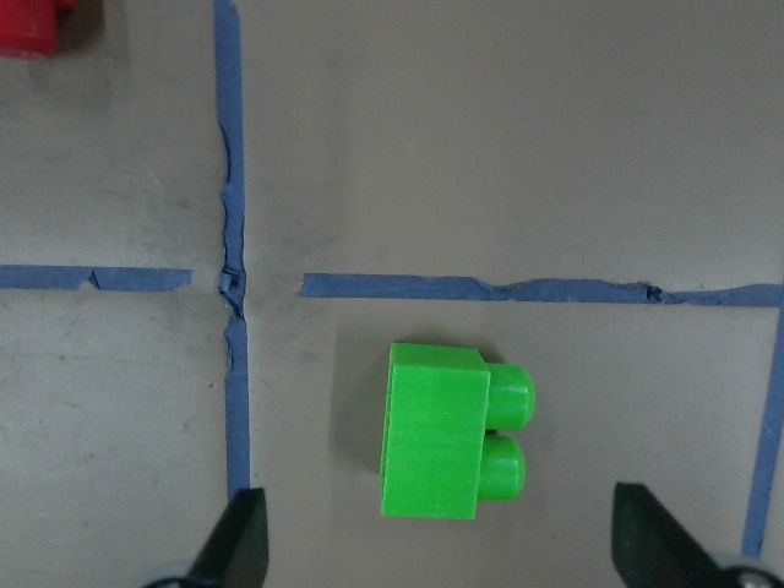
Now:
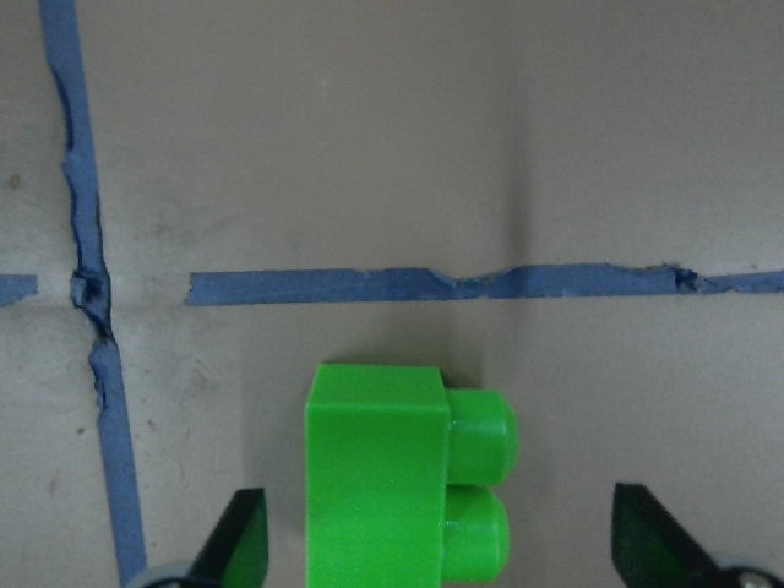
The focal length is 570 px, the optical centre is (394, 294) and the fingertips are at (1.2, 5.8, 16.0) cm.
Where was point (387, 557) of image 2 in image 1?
[442, 477]
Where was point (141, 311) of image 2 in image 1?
[266, 299]
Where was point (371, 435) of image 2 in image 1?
[436, 389]
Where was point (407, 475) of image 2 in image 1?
[459, 418]
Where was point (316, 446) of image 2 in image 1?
[396, 394]
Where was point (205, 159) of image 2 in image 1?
[322, 194]
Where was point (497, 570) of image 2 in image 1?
[515, 494]
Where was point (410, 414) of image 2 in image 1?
[464, 375]
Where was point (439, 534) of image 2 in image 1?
[478, 462]
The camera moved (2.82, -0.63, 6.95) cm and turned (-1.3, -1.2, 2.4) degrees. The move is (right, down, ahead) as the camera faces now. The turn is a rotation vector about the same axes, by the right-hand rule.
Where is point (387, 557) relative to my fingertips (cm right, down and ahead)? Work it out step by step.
Same point in image 1: (442, 477)
Lens distortion: small
Corrected for the turn = (442, 477) rotated by (1.3, 1.2, -2.4) degrees = (461, 461)
Parallax in y = 461 - 557 = -96 px
Pixels from centre = 461 - 294 = 167 px
Depth = (focal length · move down - pixels from centre · move ahead) / parallax = (570 · (-0.63) - 167 · 6.95) / (-96) = (-359.1 - 1160.65) / (-96) = -1519.75 / (-96) = 15.8 cm
Right of the camera = (x - centre x) · depth / focal length = (387 - 394) · 15.8 / 570 = -0.2 cm
Down from the camera = (y - centre y) · depth / focal length = (557 - 294) · 15.8 / 570 = 7.3 cm
Offset = (right, down, depth) - fingertips = (-0.2, 7.3, 15.8) - (1.2, 5.8, 16.0) = (-1.4, 1.5, -0.2) cm
Is that point where the fingertips would close? maybe
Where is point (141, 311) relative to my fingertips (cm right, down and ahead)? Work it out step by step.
Same point in image 1: (266, 299)
Lens distortion: small
Corrected for the turn = (266, 299) rotated by (1.3, 1.2, -2.4) degrees = (279, 291)
Parallax in x = 279 - 141 = 138 px
Pixels from centre = 279 - 394 = -115 px
Depth = (focal length · move right - pixels from centre · move ahead) / parallax = (570 · 2.82 - (-115) · 6.95) / 138 = (1607.4 - (-799.25)) / 138 = 2406.65 / 138 = 17.4 cm
Right of the camera = (x - centre x) · depth / focal length = (141 - 394) · 17.4 / 570 = -7.7 cm
Down from the camera = (y - centre y) · depth / focal length = (311 - 294) · 17.4 / 570 = 0.5 cm
Offset = (right, down, depth) - fingertips = (-7.7, 0.5, 17.4) - (1.2, 5.8, 16.0) = (-8.9, -5.3, 1.4) cm
Is that point where the fingertips would close? no
